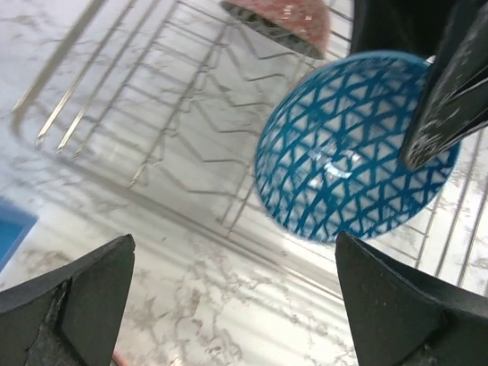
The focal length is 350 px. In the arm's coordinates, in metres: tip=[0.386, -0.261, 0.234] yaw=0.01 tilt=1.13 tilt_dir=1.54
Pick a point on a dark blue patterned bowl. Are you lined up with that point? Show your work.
Dark blue patterned bowl: pixel (331, 177)
Spot straight below the gripper: (219, 269)
Gap right in the picture ≈ 0.071 m
Gap up in the picture ≈ 0.053 m
Picture right, in the arm's axes = (cos(yaw), sin(yaw)) = (cos(0.01), sin(0.01)) = (1.000, 0.010)
Picture up, in the arm's axes = (-sin(yaw), cos(yaw)) = (-0.010, 1.000)
Move = gap right × picture right + gap up × picture up = 0.071 × (1.000, 0.010) + 0.053 × (-0.010, 1.000) = (0.070, 0.054) m
Goal = tip + move = (0.386, -0.261) + (0.070, 0.054) = (0.456, -0.207) m
Distance to move = √(0.070² + 0.054²) = 0.088 m
Lined up (within 0.02 m)? 0.088 ≥ 0.02, so no
